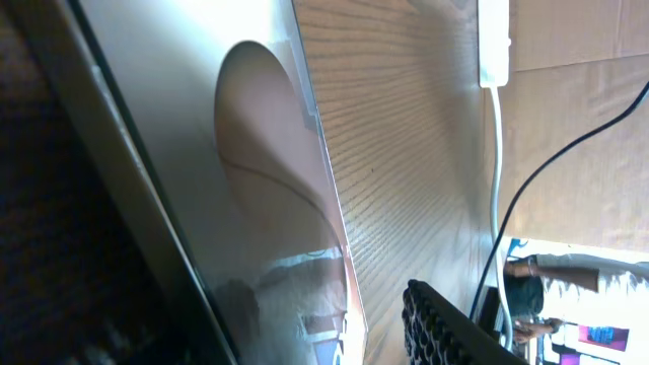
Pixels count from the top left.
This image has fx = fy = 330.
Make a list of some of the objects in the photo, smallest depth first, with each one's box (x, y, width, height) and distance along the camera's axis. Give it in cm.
1. silver metal panel: [76, 0, 290, 363], 8.1 cm
2. white power strip: [478, 0, 35, 351], 37.2 cm
3. white cable: [490, 86, 23, 265], 49.6 cm

